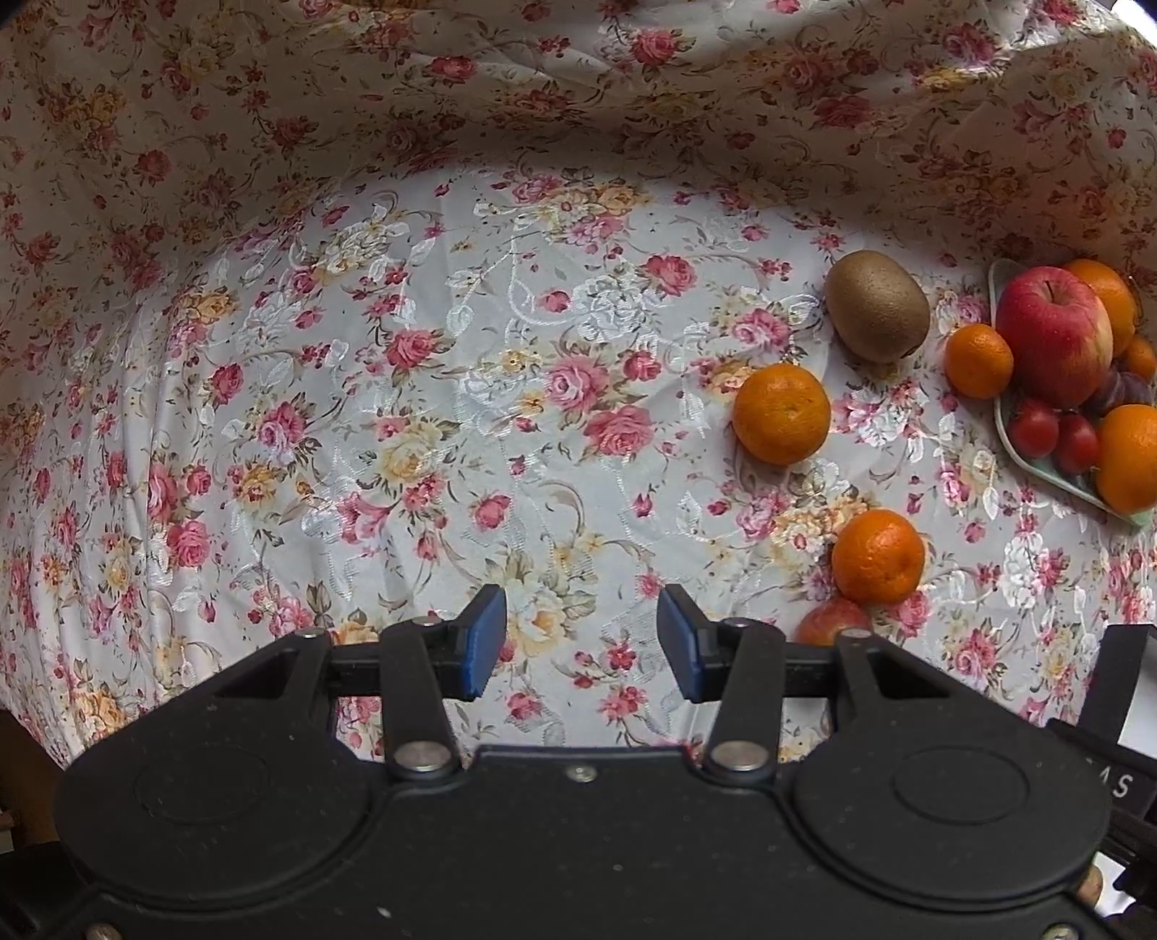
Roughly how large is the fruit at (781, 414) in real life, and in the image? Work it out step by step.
Physical span ≈ 4.2 cm
Endpoints: (757, 370), (805, 458)
Span in the image = √((805 − 757)² + (458 − 370)²) = 100 px
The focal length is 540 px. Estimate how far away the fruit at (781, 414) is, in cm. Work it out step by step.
Distance = focal length × physical span ÷ span in the image = 540 × 4.2 ÷ 100 = 22.7 cm
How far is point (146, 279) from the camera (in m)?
0.284
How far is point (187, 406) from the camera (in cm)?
23.9
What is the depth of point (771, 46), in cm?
18.8
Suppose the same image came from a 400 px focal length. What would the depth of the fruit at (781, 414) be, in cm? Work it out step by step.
Distance = focal length × physical span ÷ span in the image = 400 × 4.2 ÷ 100 = 16.8 cm
